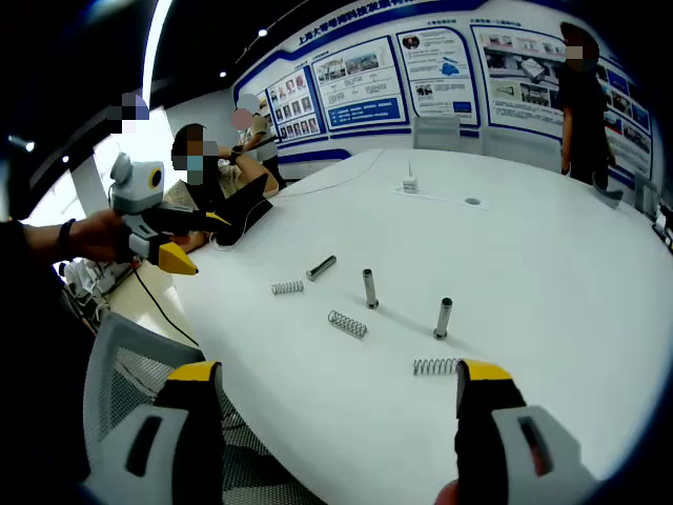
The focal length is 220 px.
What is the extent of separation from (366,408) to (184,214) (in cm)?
33.1

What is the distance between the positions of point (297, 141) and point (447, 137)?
2.408 meters

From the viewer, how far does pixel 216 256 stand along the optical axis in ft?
1.700

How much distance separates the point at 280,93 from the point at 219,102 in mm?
1876

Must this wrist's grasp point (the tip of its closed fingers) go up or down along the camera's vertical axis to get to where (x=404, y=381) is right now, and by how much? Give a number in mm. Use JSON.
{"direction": "down", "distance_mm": 62}

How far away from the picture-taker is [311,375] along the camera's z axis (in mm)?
225

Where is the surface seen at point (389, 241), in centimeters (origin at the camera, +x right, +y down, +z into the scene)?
(9.0, -3.5, 39.9)

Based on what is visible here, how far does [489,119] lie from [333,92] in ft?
6.032

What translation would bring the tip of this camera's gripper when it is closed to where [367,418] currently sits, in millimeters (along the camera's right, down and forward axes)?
(22, 90, 48)

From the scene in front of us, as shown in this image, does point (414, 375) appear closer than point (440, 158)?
Yes

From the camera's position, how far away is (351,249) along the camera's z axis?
1.326 ft

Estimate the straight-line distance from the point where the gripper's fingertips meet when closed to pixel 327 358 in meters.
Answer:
0.127

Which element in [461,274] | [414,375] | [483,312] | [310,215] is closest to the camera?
[414,375]

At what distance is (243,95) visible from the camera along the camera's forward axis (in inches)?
119.58

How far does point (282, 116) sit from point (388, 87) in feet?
6.398

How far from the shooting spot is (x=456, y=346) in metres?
0.210

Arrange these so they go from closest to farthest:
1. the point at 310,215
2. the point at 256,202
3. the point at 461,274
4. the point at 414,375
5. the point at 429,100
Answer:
the point at 414,375 → the point at 461,274 → the point at 310,215 → the point at 256,202 → the point at 429,100

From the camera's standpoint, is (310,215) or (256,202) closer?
(310,215)

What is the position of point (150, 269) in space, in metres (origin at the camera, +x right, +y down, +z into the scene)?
(-3.011, 0.151, 2.563)

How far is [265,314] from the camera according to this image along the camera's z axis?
0.318 meters

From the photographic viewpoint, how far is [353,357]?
23.4 cm

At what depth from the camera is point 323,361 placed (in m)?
0.237

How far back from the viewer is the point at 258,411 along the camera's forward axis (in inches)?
7.59

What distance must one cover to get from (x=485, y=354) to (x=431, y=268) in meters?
0.158

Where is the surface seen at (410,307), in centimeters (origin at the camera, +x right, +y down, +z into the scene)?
(9.0, 6.1, 27.2)

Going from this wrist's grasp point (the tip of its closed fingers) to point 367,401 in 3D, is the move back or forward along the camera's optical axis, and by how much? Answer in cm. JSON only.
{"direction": "forward", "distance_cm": 6.3}
